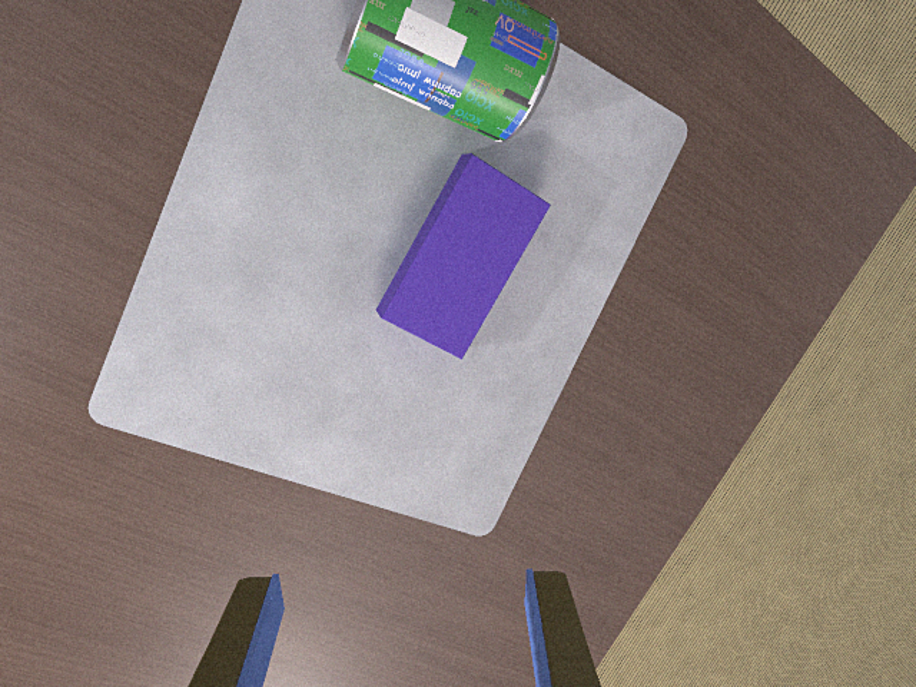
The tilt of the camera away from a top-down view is 21 degrees.
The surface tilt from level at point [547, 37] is 30 degrees.
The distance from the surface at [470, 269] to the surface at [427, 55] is 0.133 meters.
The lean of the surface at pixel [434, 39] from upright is 75 degrees.
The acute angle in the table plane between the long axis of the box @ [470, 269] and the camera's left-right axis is 59 degrees.
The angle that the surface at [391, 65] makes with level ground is 50 degrees.
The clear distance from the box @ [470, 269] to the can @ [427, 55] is 0.013 meters.
